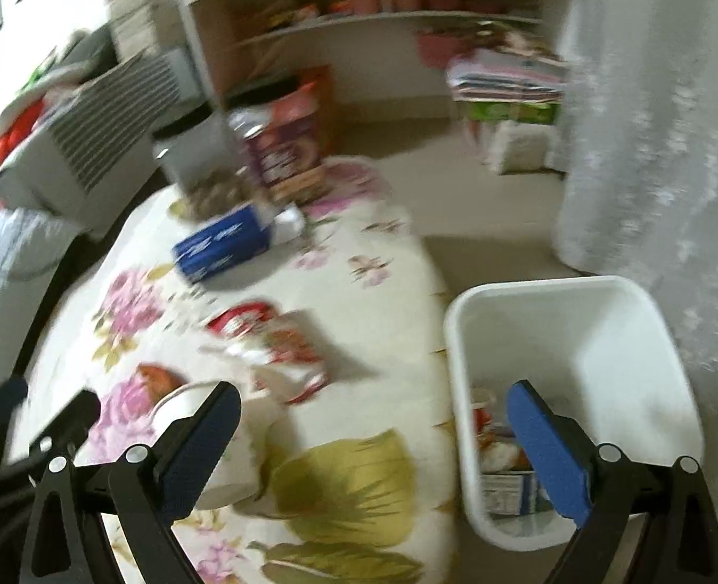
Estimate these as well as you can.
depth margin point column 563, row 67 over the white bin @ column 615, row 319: 0.301 m
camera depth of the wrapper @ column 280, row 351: 0.215 m
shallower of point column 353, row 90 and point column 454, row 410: point column 454, row 410
